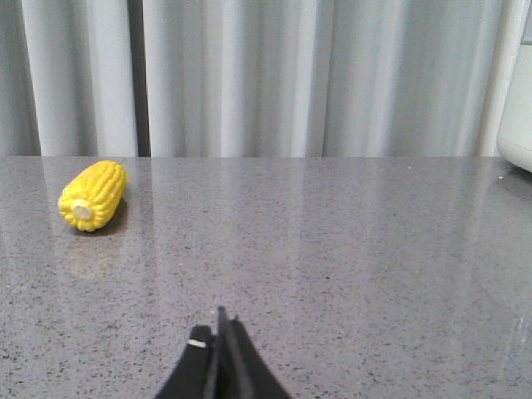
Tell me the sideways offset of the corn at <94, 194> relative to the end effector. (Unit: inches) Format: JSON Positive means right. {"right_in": -4.5}
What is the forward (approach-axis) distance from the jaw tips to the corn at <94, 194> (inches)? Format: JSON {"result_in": 13.4}
